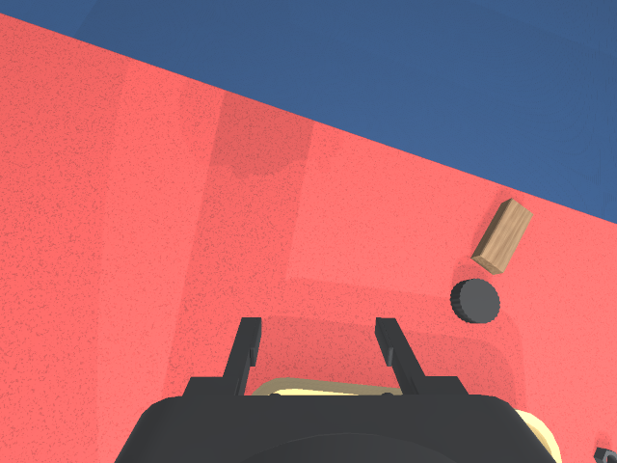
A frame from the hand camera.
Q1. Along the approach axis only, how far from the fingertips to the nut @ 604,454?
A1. about 0.068 metres

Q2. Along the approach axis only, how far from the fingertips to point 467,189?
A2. about 0.195 metres

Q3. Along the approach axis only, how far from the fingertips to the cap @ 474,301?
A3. about 0.118 metres

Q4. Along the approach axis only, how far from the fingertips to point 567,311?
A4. about 0.139 metres

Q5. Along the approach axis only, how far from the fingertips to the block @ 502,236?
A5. about 0.154 metres

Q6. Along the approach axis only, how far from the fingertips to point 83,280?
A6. about 0.102 metres

